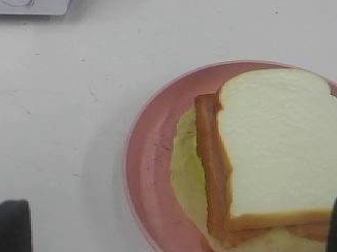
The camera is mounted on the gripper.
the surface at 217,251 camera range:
0.36 m
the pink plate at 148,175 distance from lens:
0.40 m
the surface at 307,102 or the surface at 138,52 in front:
The surface at 307,102
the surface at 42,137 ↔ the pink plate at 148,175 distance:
0.10 m
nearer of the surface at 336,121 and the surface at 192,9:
The surface at 336,121
